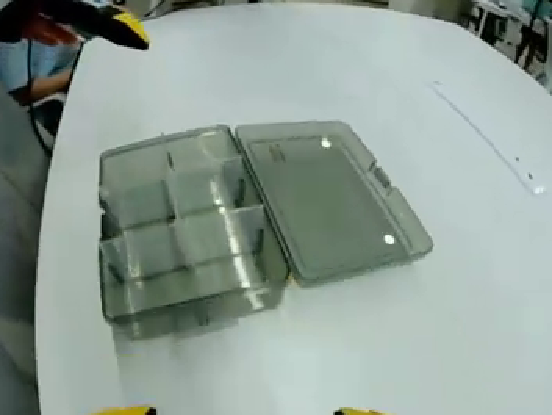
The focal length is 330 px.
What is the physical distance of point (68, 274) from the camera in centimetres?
22.6

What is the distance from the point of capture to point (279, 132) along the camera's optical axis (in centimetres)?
30.5

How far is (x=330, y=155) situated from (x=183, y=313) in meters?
0.191

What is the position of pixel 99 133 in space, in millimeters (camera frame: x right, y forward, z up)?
(-206, 349, 95)

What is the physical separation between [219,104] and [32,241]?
268 millimetres

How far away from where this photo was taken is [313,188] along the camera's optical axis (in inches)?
10.61

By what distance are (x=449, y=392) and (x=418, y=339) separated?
0.158 feet

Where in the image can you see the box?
(199, 234)

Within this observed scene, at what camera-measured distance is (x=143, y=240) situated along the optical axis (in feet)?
0.658

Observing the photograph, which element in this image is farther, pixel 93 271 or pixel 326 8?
pixel 326 8

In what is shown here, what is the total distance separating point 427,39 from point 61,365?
92.6 centimetres

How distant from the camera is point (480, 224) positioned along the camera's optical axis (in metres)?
0.297

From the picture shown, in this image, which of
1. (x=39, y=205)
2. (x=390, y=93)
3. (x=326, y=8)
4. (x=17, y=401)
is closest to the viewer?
(x=17, y=401)

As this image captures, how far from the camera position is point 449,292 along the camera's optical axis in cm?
24.2

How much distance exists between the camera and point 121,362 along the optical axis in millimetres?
186

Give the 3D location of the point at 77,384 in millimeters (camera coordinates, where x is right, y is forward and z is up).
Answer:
(-135, 171, -116)

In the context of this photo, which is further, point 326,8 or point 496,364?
point 326,8

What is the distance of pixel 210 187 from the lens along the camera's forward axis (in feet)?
0.886
